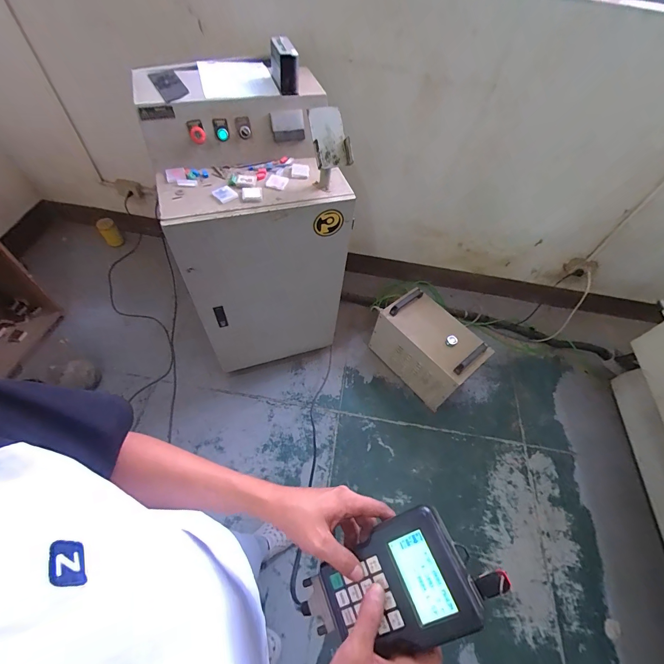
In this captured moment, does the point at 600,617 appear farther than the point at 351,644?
Yes

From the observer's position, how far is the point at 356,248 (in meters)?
2.025

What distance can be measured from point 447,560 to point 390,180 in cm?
177.4

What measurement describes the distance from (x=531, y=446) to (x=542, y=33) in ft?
5.373

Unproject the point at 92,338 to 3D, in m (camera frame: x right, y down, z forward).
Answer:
(-1.264, 0.035, 1.737)

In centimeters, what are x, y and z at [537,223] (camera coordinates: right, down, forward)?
(105.3, -55.6, 168.4)

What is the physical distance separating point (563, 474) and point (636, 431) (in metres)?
0.380

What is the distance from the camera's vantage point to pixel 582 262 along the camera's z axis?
5.801 feet

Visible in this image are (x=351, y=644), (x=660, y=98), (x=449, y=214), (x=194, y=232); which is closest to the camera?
(x=351, y=644)

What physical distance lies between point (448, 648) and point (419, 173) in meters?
2.013

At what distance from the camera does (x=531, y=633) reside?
1188 mm

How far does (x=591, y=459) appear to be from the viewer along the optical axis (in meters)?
1.542

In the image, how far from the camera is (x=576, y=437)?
1617 millimetres

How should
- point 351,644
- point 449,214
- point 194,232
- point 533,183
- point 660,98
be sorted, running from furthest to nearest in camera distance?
1. point 449,214
2. point 533,183
3. point 660,98
4. point 194,232
5. point 351,644

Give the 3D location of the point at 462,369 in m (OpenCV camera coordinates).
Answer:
(0.548, 0.156, 1.382)

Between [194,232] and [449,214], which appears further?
[449,214]

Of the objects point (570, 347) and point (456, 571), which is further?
point (570, 347)

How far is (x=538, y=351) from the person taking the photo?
1892 millimetres

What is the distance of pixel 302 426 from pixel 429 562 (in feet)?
4.098

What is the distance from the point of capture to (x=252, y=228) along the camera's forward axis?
946mm

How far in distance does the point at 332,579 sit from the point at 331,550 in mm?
52

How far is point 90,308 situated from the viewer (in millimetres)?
1796

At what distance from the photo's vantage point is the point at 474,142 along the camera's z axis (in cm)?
151.0
